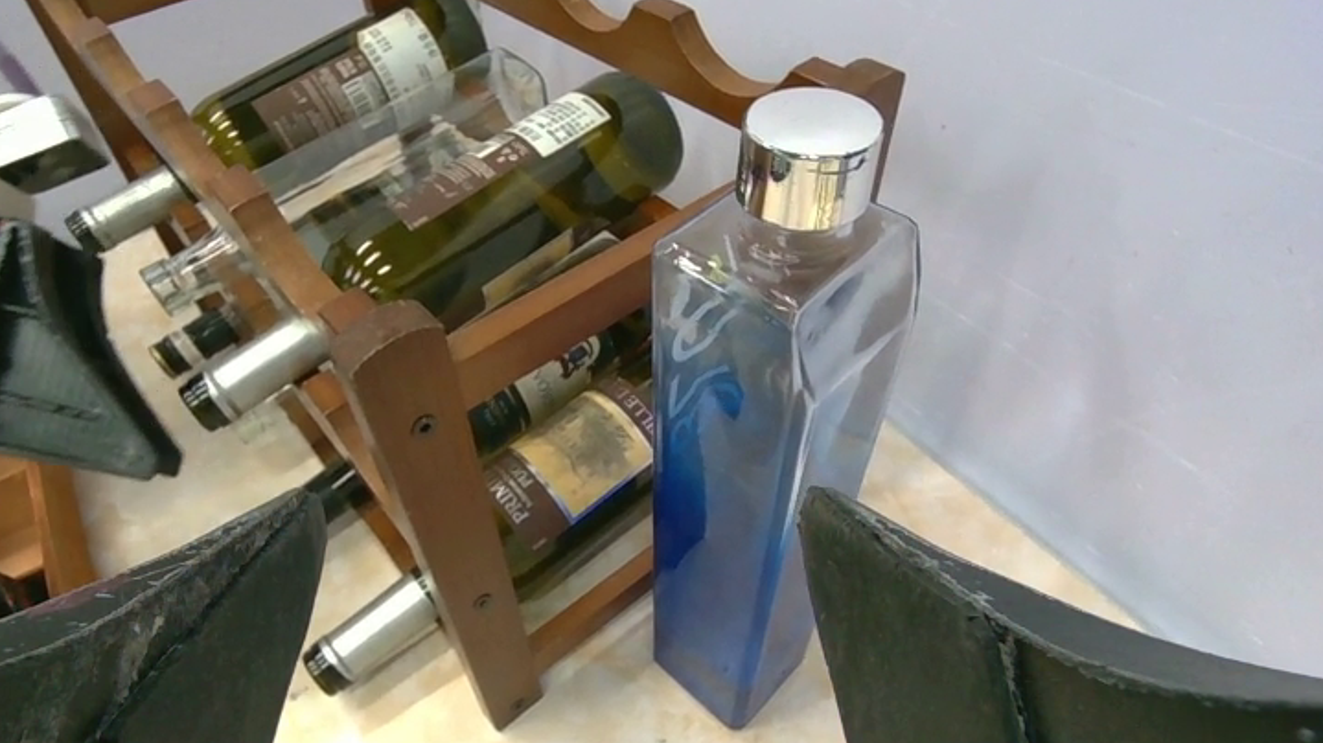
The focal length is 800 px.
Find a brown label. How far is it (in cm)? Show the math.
Position in the image: (332, 96)
Endpoints: (270, 128), (374, 72)
Span in the image = sqrt((374 - 270)^2 + (128 - 72)^2) = 118 px
Physical span ≈ 7.6 cm
Distance = focal length * physical span / span in the image = 800 * 7.6 / 118 = 51.5 cm
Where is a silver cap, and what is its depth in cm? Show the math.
Position in the image: (814, 129)
Endpoints: (795, 228), (820, 89)
Span in the image = sqrt((820 - 795)^2 + (228 - 89)^2) = 141 px
Physical span ≈ 3.7 cm
Distance = focal length * physical span / span in the image = 800 * 3.7 / 141 = 21.0 cm
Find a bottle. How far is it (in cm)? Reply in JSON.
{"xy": [786, 271], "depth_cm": 21.0}
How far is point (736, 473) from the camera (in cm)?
25.7
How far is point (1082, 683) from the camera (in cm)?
6.8
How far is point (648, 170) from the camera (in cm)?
44.3
